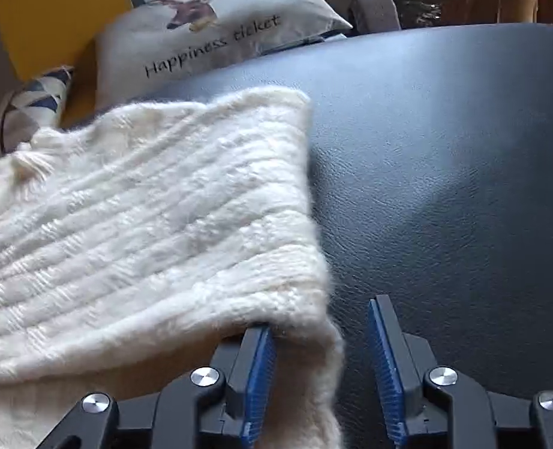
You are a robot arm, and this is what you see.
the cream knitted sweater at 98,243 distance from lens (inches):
6.5
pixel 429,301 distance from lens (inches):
5.4
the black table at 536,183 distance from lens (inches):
6.2
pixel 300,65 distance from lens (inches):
10.8
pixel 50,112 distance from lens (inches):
26.4
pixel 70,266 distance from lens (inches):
6.3
